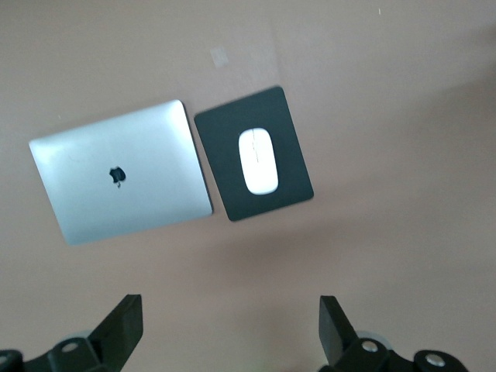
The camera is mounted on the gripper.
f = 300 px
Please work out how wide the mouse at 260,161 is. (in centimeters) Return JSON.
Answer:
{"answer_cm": 5.9}
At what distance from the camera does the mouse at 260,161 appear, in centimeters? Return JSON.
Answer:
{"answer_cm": 52.1}
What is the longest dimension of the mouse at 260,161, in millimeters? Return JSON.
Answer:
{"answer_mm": 117}
